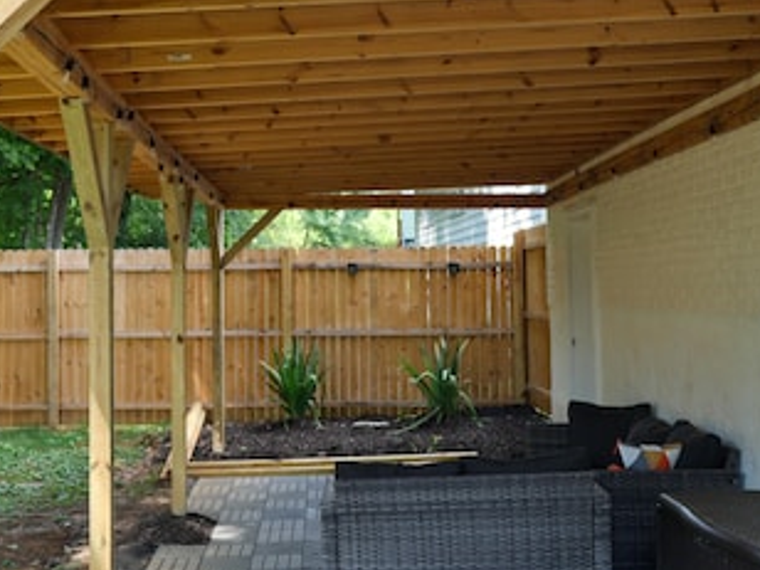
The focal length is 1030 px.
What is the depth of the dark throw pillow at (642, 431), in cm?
584.4
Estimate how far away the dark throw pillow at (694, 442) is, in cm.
487.1
